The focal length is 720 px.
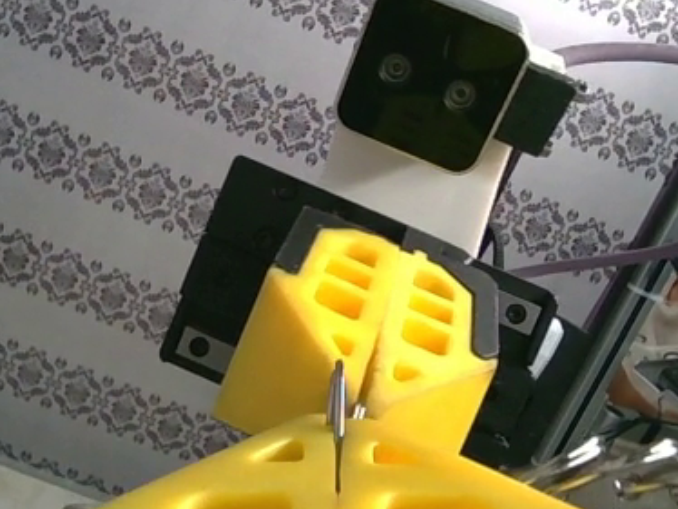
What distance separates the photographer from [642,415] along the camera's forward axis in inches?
34.95

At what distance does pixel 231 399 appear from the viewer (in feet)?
0.474

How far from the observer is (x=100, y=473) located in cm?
90.2

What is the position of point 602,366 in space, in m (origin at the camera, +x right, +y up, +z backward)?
(0.303, -0.128, -0.833)

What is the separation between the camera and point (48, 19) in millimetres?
736

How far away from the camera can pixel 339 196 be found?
0.647 ft

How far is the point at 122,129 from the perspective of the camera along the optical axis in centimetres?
77.4

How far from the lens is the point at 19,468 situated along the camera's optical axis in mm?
851

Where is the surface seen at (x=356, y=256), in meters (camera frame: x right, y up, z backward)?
(0.004, 0.000, -0.171)

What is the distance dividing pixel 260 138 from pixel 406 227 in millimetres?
606

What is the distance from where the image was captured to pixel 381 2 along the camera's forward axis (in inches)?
6.97

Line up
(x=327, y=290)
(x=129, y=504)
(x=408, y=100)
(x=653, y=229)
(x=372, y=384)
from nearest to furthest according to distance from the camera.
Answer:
(x=129, y=504) < (x=372, y=384) < (x=327, y=290) < (x=408, y=100) < (x=653, y=229)

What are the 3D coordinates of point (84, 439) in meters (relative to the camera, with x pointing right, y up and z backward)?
(-0.312, -0.225, -0.889)

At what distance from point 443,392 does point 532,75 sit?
0.094m

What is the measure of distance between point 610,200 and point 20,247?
67.5cm

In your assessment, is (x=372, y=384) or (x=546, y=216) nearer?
(x=372, y=384)

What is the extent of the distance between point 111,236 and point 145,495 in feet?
2.555

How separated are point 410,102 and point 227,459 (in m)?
0.130

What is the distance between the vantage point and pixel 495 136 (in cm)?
19.6

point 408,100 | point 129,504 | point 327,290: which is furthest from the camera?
point 408,100

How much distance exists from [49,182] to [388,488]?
2.614ft

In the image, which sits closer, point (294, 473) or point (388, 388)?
point (294, 473)

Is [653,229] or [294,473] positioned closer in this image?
[294,473]
